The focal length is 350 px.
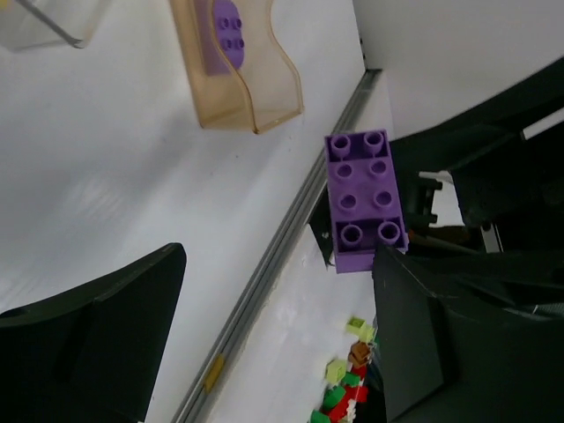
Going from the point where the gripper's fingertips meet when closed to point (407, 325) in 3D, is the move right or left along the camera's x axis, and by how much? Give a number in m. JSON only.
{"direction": "right", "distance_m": 0.043}

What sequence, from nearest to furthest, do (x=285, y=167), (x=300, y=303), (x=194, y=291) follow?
(x=194, y=291)
(x=285, y=167)
(x=300, y=303)

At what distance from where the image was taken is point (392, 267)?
0.389 ft

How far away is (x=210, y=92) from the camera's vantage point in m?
0.314

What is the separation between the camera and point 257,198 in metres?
0.401

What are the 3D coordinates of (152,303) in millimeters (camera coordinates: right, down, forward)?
(-43, 30, 115)

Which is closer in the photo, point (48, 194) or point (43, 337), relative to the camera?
point (43, 337)

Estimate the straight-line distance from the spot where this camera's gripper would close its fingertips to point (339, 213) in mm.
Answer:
38

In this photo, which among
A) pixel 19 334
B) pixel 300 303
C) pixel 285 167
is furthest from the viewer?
pixel 300 303

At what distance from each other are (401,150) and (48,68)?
214mm

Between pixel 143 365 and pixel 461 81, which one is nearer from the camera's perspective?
pixel 143 365

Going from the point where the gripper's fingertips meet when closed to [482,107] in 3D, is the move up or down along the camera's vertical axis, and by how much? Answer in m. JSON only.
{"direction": "up", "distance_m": 0.074}

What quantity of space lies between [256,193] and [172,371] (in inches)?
7.93

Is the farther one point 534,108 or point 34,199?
point 34,199

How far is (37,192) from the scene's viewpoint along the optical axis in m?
0.208

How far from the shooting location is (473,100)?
0.648 metres

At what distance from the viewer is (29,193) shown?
20.5 cm

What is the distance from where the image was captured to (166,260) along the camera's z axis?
0.128 meters

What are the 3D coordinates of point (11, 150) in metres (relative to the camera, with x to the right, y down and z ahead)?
(-0.154, -0.037, 0.194)

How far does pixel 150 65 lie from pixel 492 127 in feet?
0.774

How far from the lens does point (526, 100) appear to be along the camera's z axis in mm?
171

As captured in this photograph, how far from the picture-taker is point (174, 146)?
0.291 metres

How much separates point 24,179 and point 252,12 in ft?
0.869

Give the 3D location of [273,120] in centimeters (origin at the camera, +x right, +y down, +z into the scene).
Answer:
(-0.7, -8.2, 29.9)

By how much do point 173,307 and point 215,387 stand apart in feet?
0.957

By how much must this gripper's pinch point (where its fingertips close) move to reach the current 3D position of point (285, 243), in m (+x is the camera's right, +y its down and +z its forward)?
(0.010, 0.022, 0.315)

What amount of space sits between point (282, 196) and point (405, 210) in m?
0.175
